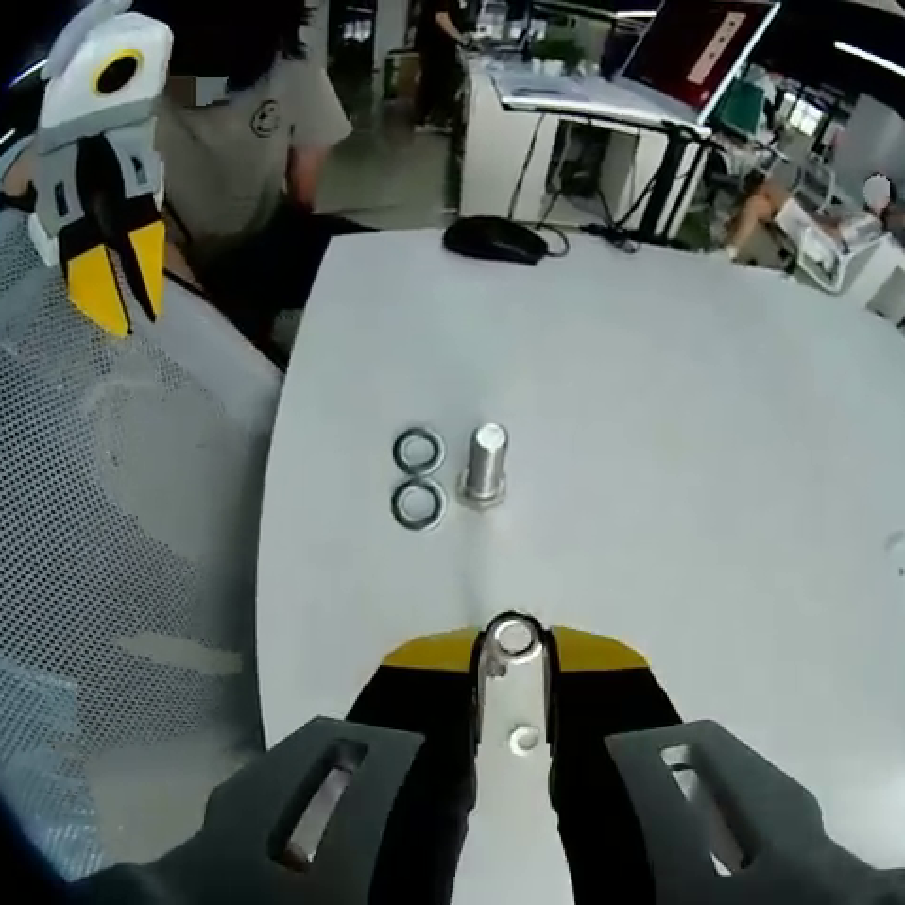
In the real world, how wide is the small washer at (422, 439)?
Best guess: 3.4cm.
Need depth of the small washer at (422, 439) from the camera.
Depth: 27.7cm.
